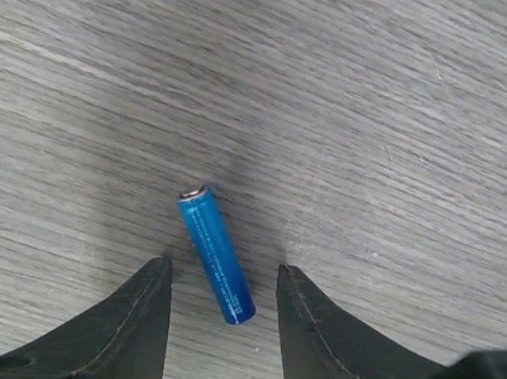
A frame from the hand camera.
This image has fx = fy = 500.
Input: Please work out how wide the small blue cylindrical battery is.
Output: 1.1 cm
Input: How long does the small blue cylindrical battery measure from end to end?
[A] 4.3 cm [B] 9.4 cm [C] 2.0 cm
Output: [A] 4.3 cm
